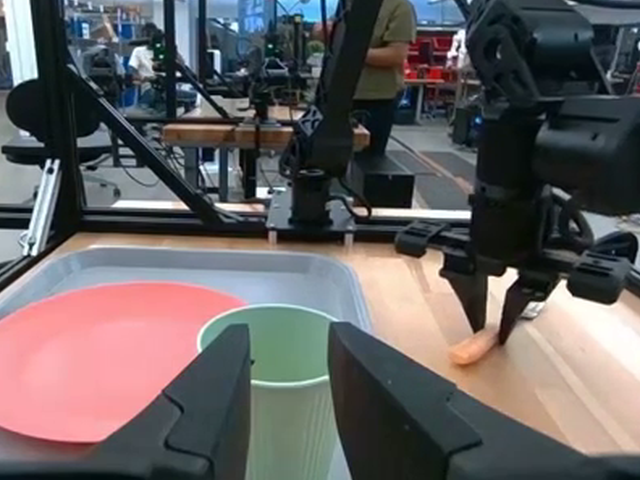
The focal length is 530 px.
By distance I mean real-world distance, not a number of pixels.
- I want to know how far the spot at pixel <616, 346> is from the spot at pixel <538, 165>.
- It's about 22.0 cm.
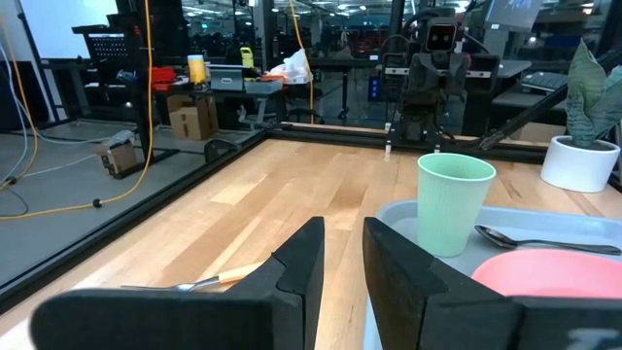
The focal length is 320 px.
- I want to know how far the spot at pixel <555, 18> is from the spot at pixel <209, 65>.
- It's about 295.7 cm.
